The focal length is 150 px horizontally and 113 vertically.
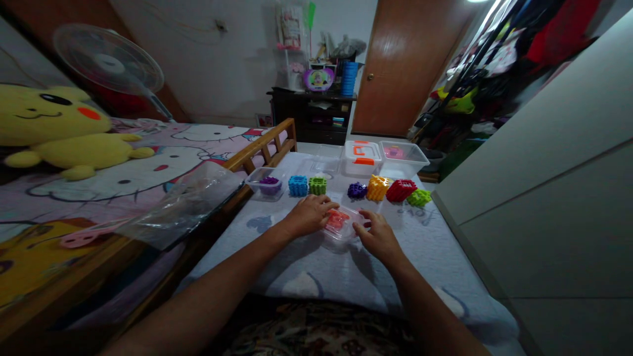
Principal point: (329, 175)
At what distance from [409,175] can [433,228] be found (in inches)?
11.25

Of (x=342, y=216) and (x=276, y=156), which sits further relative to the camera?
(x=276, y=156)

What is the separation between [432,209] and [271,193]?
522 mm

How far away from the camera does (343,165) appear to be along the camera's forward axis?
660mm

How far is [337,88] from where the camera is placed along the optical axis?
1.66 meters

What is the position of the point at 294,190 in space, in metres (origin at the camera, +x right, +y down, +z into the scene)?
(-0.111, 0.062, 0.489)

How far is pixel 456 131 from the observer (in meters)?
1.75

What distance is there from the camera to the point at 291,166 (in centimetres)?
65.1

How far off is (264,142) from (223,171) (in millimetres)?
292

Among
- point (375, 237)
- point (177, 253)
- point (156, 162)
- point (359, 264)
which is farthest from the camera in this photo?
point (156, 162)

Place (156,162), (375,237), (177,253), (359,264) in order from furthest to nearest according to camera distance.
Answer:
(156,162) → (177,253) → (359,264) → (375,237)

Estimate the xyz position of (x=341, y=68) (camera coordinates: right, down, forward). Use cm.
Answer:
(11.9, -143.9, 154.9)

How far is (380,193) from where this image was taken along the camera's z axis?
1.613ft

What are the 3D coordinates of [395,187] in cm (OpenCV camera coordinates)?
(20.6, 4.8, 48.1)

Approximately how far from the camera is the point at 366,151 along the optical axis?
63.1 cm

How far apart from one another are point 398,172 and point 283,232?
537 millimetres

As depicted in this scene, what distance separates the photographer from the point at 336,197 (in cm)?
51.0

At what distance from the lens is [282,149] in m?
0.97

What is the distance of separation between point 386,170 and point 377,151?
0.11 metres

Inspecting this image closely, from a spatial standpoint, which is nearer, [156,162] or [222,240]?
[222,240]

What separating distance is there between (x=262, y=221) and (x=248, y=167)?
32.6 centimetres

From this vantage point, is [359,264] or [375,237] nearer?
[375,237]

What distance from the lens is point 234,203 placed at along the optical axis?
57.0 cm
